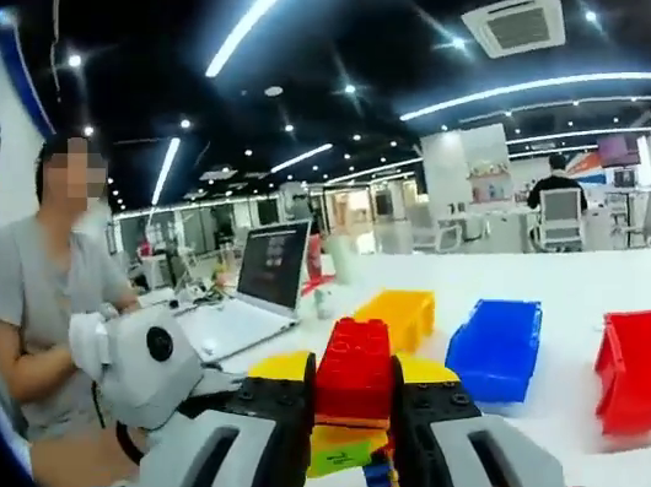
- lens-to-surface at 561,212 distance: 1.65 m.
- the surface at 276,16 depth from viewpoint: 1.58 m.
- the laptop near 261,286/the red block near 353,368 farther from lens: The laptop.
